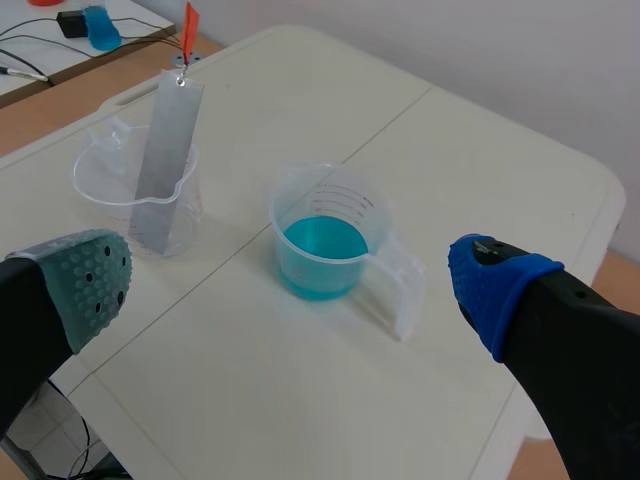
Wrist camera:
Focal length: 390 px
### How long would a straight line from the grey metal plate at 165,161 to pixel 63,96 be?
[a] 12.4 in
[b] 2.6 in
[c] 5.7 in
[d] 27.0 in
[d] 27.0 in

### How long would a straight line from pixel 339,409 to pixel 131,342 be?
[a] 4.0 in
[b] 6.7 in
[b] 6.7 in

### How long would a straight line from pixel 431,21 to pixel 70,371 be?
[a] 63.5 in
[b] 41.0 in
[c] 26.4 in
[c] 26.4 in

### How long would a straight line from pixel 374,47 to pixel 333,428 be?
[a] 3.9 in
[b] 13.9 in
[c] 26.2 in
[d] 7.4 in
[c] 26.2 in

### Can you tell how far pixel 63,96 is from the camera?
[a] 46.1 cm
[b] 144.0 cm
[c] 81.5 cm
[c] 81.5 cm

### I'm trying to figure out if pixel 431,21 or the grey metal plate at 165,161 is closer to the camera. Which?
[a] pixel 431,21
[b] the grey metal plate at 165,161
[b] the grey metal plate at 165,161

